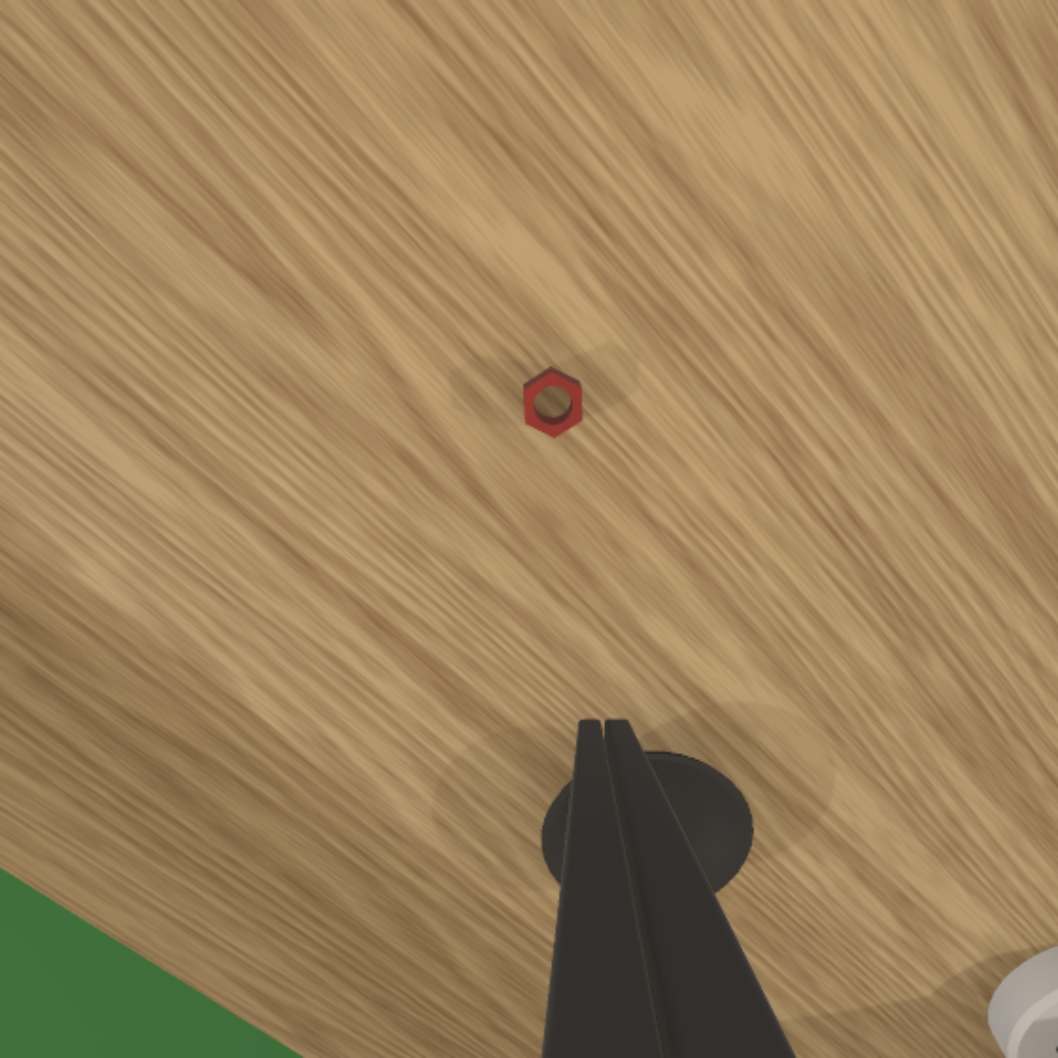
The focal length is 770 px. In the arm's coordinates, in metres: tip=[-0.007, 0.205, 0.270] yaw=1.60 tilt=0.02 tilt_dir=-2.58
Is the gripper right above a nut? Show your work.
Nut: pixel (562, 420)
Going straight down, the gripper lands at: (555, 406)
Error right in the picture: about 0.002 m
Error up in the picture: about -0.003 m
Picture right, in the arm's axes = (cos(yaw), sin(yaw)) = (cos(1.60), sin(1.60)) = (-0.029, 1.000)
Picture up, in the arm's axes = (-sin(yaw), cos(yaw)) = (-1.000, -0.029)
Move = error right * picture right + error up * picture up = 0.002 * (-0.029, 1.000) + (-0.003) * (-1.000, -0.029) = (0.003, 0.002) m
Target = tip + move = (-0.007, 0.205) + (0.003, 0.002) = (-0.004, 0.207) m
Distance to move = sqrt(0.003^2 + 0.002^2) = 0.004 m
Lined up (within 0.02 m)? 0.004 < 0.02, so yes
